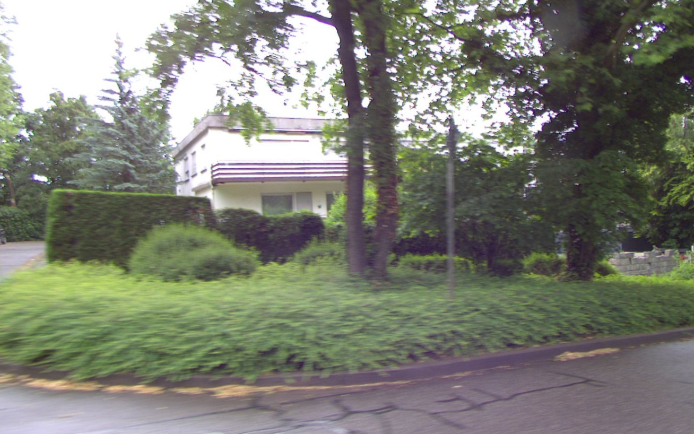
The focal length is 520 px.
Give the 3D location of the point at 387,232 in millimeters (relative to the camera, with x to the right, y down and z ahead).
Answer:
(723, 266, 9509)

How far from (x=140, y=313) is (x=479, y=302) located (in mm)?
4528

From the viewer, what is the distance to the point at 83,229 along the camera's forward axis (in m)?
12.5

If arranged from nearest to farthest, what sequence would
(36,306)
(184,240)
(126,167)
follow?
(36,306)
(184,240)
(126,167)

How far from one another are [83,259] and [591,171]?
11.7 m

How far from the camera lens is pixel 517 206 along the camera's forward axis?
432 inches

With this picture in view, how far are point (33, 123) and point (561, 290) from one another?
47116 millimetres

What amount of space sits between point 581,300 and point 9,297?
8.85 meters

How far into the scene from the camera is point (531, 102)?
1059 centimetres

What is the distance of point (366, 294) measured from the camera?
736 centimetres

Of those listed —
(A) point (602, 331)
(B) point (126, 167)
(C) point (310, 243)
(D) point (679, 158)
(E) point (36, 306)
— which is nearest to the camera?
(E) point (36, 306)

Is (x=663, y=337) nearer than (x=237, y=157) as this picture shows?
Yes

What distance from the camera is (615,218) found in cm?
1259

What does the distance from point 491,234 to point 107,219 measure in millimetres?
9296

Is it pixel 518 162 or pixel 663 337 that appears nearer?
pixel 663 337

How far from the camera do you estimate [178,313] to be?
19.6 feet

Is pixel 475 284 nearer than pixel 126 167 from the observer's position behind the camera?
Yes

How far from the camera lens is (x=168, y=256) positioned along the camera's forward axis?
10299mm

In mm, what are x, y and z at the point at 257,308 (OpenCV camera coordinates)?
(-1077, 1049, 6149)

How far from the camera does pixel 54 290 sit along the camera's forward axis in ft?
23.0

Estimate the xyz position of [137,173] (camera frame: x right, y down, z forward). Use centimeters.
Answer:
(-1259, -252, 3070)

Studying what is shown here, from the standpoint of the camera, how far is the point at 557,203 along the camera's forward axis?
35.5 ft

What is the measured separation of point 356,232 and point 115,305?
4.29 m
